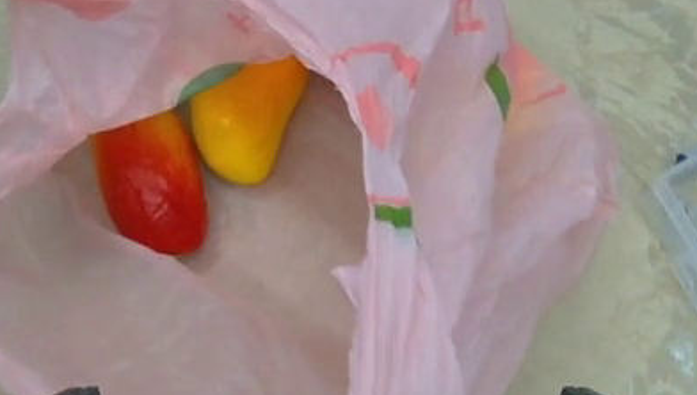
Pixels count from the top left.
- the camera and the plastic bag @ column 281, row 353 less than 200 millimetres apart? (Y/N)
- N.
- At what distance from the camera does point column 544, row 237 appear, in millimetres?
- 333 millimetres.
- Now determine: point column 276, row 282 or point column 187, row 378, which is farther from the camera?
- Point column 276, row 282.
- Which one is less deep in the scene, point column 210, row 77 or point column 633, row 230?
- Point column 210, row 77.
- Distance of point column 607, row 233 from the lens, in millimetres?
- 459 millimetres.
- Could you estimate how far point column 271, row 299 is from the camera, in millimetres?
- 435 millimetres.
